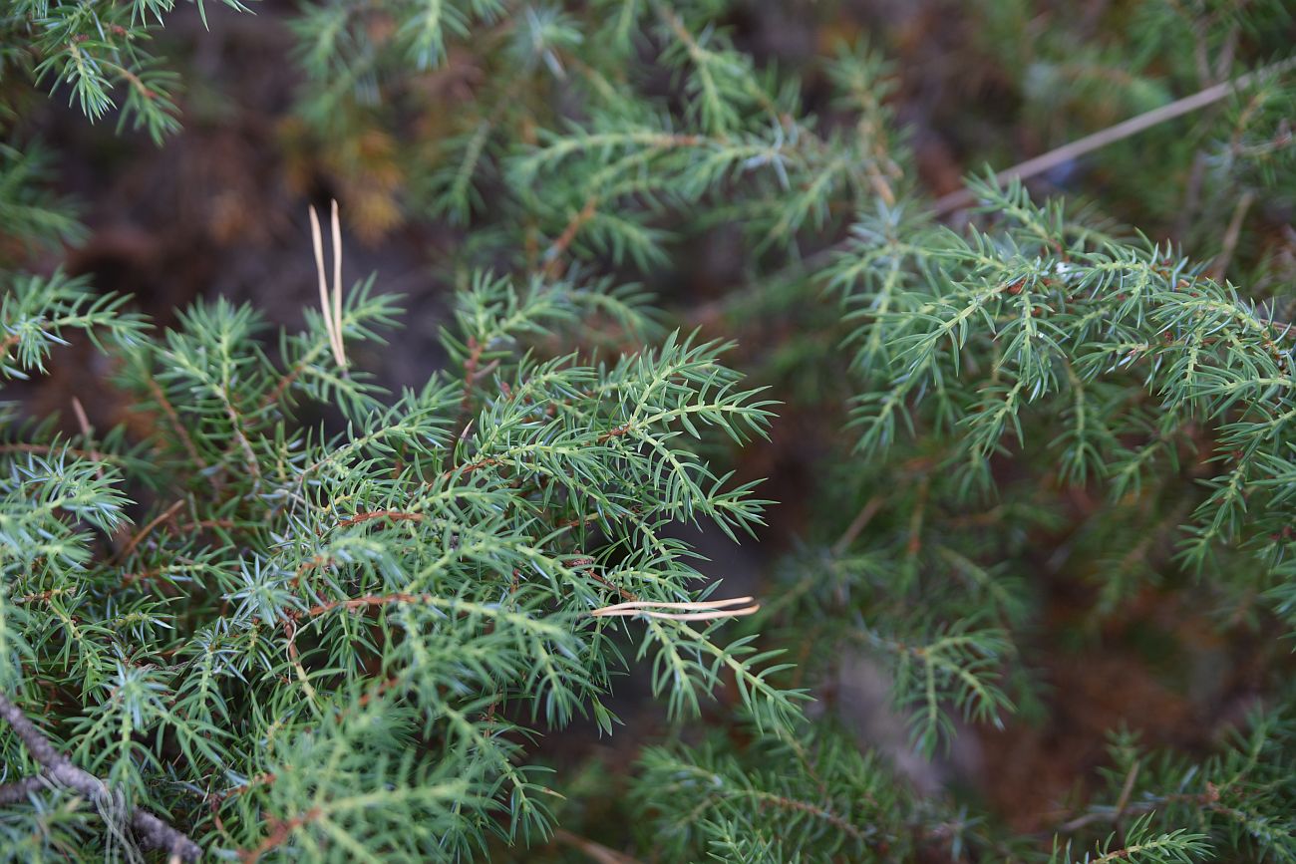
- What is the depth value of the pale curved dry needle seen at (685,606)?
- The pale curved dry needle seen at (685,606) sits about 30.1cm away.
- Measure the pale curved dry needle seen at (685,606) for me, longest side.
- Approximately 4.6cm.
